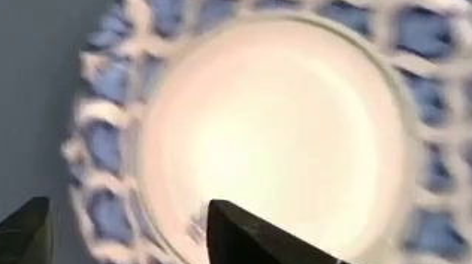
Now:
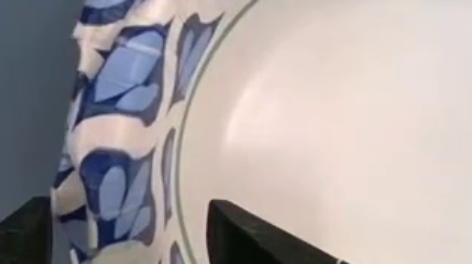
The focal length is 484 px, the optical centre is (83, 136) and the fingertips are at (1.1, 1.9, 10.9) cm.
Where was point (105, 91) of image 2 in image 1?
[100, 90]
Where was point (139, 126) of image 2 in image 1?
[119, 111]
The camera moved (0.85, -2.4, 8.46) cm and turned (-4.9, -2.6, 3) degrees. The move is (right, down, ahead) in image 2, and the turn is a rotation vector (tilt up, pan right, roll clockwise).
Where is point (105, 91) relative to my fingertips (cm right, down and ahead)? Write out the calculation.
Match in image 1: (100, 90)
Lens distortion: small
Corrected for the turn = (100, 90) rotated by (4.9, 2.6, -3) degrees = (119, 46)
Parallax in y = 46 - 91 = -45 px
Pixels from centre = 46 - 136 = -90 px
Depth = (focal length · move down - pixels from centre · move ahead) / parallax = (484 · (-2.4) - (-90) · 8.46) / (-45) = (-1161.6 - (-761.4)) / (-45) = -400.2 / (-45) = 8.9 cm
Right of the camera = (x - centre x) · depth / focal length = (105 - 83) · 8.9 / 484 = 0.4 cm
Down from the camera = (y - centre y) · depth / focal length = (91 - 136) · 8.9 / 484 = -0.8 cm
From the fingertips = (right, down, depth) - fingertips = (0.4, -0.8, 8.9) - (1.1, 1.9, 10.9) = (-0.7, -2.7, -2.0) cm
Is that point where the fingertips would close? no
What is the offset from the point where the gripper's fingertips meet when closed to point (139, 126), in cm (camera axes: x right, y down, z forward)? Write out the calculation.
Match in image 1: (119, 111)
Lens distortion: small
Corrected for the turn = (119, 111) rotated by (4.9, 2.6, -3) degrees = (139, 67)
Parallax in y = 67 - 126 = -59 px
Pixels from centre = 67 - 136 = -69 px
Depth = (focal length · move down - pixels from centre · move ahead) / parallax = (484 · (-2.4) - (-69) · 8.46) / (-59) = (-1161.6 - (-583.74)) / (-59) = -577.86 / (-59) = 9.8 cm
Right of the camera = (x - centre x) · depth / focal length = (139 - 83) · 9.8 / 484 = 1.1 cm
Down from the camera = (y - centre y) · depth / focal length = (126 - 136) · 9.8 / 484 = -0.2 cm
From the fingertips = (right, down, depth) - fingertips = (1.1, -0.2, 9.8) - (1.1, 1.9, 10.9) = (0.0, -2.1, -1.1) cm
Is that point where the fingertips would close? no
